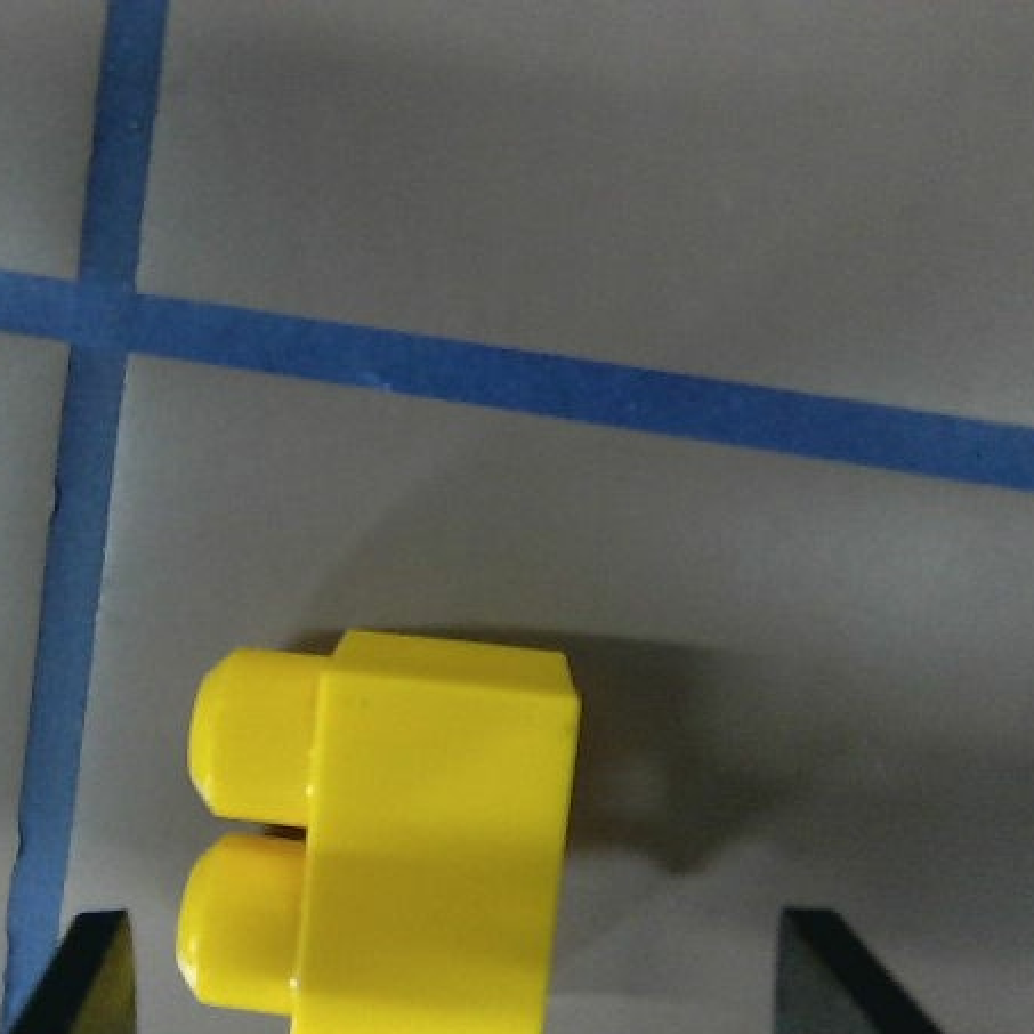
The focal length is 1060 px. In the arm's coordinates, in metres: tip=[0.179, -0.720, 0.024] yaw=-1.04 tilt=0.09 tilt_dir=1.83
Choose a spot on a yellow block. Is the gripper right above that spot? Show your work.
Yellow block: pixel (391, 934)
Where the gripper would land: (462, 931)
Gap right in the picture ≈ -0.010 m
Gap up in the picture ≈ 0.002 m
Picture right, in the arm's axes = (cos(yaw), sin(yaw)) = (cos(-1.04), sin(-1.04)) = (0.506, -0.862)
Picture up, in the arm's axes = (-sin(yaw), cos(yaw)) = (0.862, 0.506)
Move = gap right × picture right + gap up × picture up = -0.010 × (0.506, -0.862) + 0.002 × (0.862, 0.506) = (-0.003, 0.010) m
New position = tip + move = (0.179, -0.720) + (-0.003, 0.010) = (0.176, -0.710) m
Distance to move = √((-0.003)² + 0.010²) = 0.010 m
Lined up (within 0.02 m)? 0.010 < 0.02, so yes
